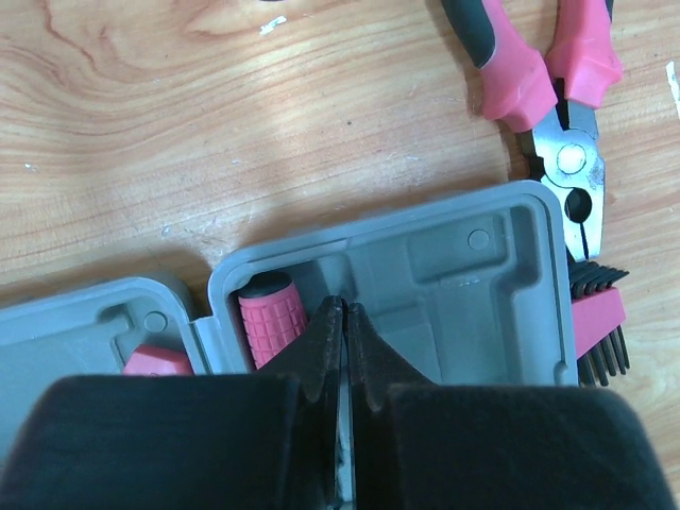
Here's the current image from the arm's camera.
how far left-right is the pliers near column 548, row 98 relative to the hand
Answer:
Relative to the jaws, the side-to-side position of the pliers near column 548, row 98 is 6.7 cm to the right.
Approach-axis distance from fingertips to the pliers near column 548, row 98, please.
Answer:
The remaining forward travel before the fingers are even with the pliers near column 548, row 98 is 4.8 cm.
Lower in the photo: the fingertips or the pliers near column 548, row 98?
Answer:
In the photo, the fingertips appear lower than the pliers near column 548, row 98.
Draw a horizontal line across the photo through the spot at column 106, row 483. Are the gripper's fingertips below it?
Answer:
No.
